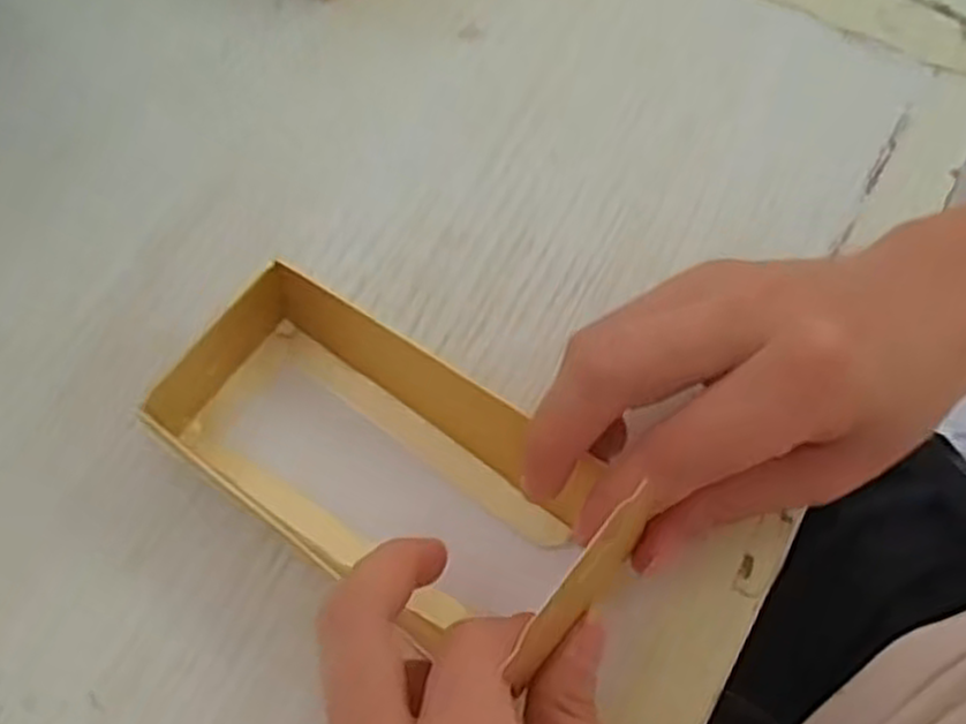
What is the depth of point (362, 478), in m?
0.23
